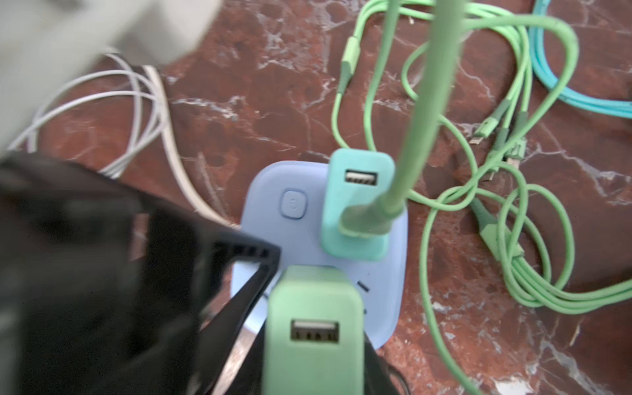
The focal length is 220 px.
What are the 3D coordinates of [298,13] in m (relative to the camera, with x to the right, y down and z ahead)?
(-0.008, -0.145, 0.186)

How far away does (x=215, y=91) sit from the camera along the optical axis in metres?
0.181

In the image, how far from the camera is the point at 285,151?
170 mm

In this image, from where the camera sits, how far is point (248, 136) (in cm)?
17.4

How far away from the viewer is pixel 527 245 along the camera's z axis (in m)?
0.152

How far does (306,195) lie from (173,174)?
111mm

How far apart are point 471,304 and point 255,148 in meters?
0.183

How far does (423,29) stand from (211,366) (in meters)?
0.242

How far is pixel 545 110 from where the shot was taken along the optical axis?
0.148 m

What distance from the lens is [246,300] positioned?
101mm

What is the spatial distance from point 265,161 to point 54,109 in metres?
0.185

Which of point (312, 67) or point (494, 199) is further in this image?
point (312, 67)

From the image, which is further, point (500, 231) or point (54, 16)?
point (500, 231)

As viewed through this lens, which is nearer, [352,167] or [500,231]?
[352,167]

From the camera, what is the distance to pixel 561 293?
13.6cm

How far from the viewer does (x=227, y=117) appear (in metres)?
0.177

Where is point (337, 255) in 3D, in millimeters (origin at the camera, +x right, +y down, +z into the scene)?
(11, 20, 83)

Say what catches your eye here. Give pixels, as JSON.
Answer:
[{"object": "green cable", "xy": [420, 102]}]
